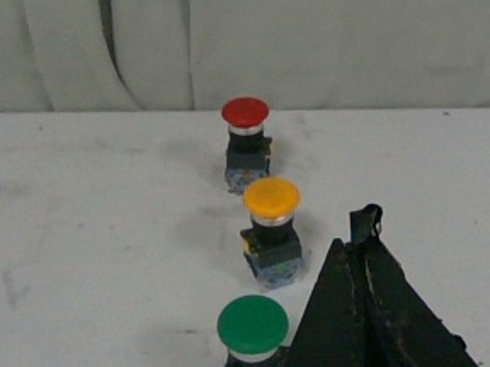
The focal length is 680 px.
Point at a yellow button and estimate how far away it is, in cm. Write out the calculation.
Location: (273, 197)
Endpoints: (244, 197), (298, 197)
Size in the image = 298 - 244 = 54 px
Real size ≈ 3.6 cm
Depth = focal length * real size / size in the image = 680 * 3.6 / 54 = 45.3 cm
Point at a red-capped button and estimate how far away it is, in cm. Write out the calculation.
Location: (242, 112)
Endpoints: (222, 112), (267, 112)
Size in the image = 267 - 222 = 45 px
Real size ≈ 3.7 cm
Depth = focal length * real size / size in the image = 680 * 3.7 / 45 = 55.9 cm
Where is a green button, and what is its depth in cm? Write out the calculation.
Location: (254, 321)
Endpoints: (218, 325), (288, 325)
Size in the image = 288 - 218 = 70 px
Real size ≈ 3.7 cm
Depth = focal length * real size / size in the image = 680 * 3.7 / 70 = 35.9 cm
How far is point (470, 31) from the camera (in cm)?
61.1
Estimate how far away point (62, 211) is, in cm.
55.6
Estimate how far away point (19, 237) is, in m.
0.529
